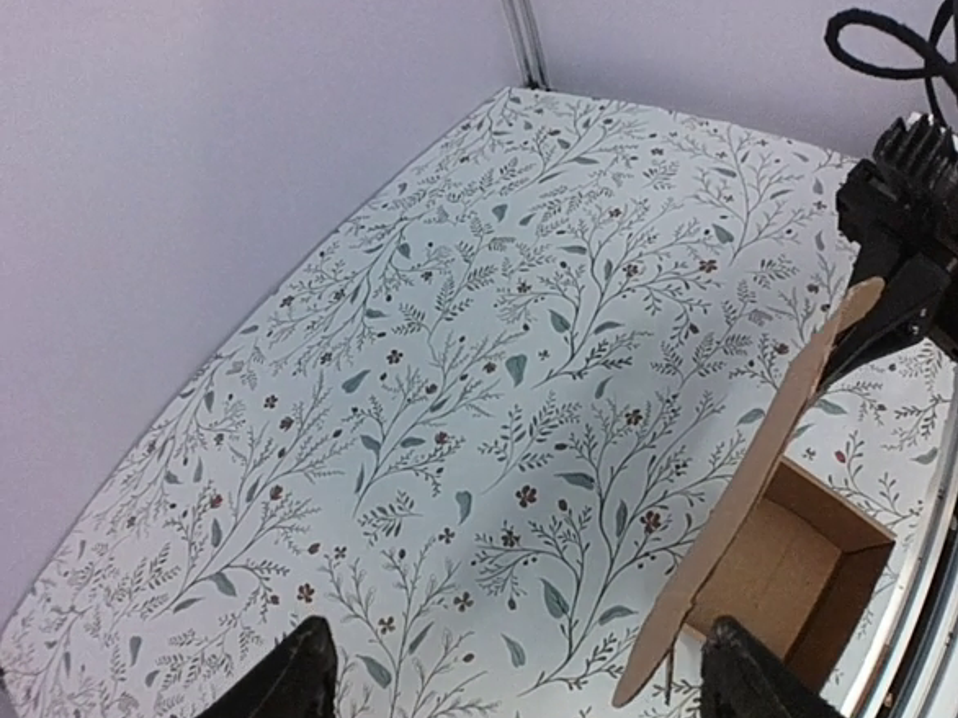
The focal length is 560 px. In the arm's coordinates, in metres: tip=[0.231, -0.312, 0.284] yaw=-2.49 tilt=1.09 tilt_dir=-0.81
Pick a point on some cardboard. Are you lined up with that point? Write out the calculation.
Cardboard: pixel (787, 560)
Going straight down, the gripper lands at: (607, 703)
Offset right in the image ≈ 0.128 m
Offset up in the image ≈ 0.081 m
Image right, in the arm's axes = (cos(yaw), sin(yaw)) = (cos(-2.49), sin(-2.49)) = (-0.795, -0.606)
Image up, in the arm's axes = (-sin(yaw), cos(yaw)) = (0.606, -0.795)
Move = offset right × image right + offset up × image up = 0.128 × (-0.795, -0.606) + 0.081 × (0.606, -0.795) = (-0.053, -0.142) m
Target = tip + move = (0.231, -0.312) + (-0.053, -0.142) = (0.178, -0.454) m
Distance to move = √((-0.053)² + (-0.142)²) = 0.152 m
Lined up (within 0.02 m)? 0.152 ≥ 0.02, so no
